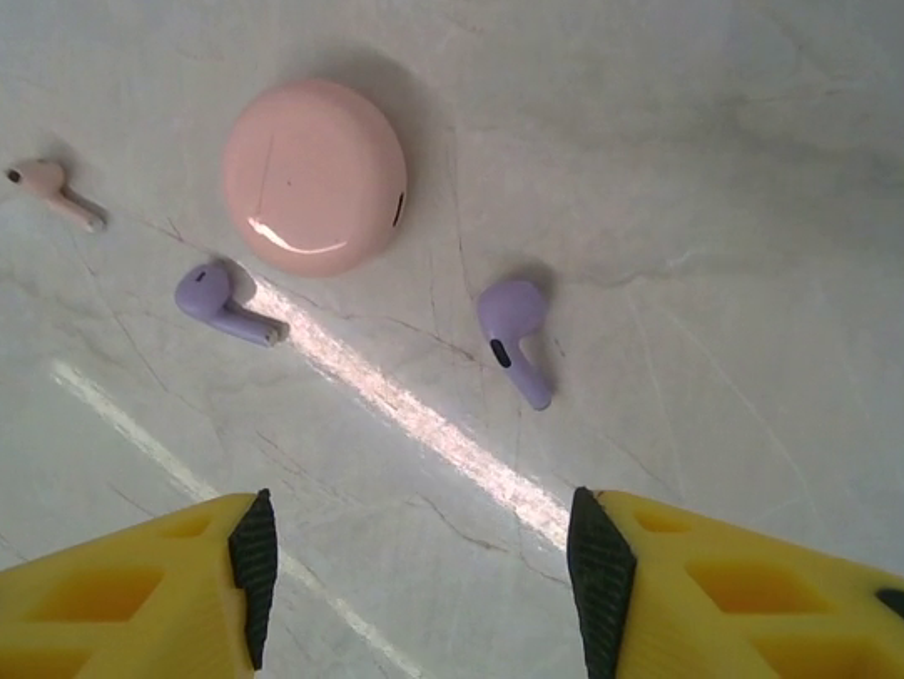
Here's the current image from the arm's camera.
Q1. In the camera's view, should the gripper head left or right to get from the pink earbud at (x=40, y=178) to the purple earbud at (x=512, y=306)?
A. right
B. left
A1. A

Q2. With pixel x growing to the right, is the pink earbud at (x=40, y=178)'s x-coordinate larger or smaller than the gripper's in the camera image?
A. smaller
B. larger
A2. A

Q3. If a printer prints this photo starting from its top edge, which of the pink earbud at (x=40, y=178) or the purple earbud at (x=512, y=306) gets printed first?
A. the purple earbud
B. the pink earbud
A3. B

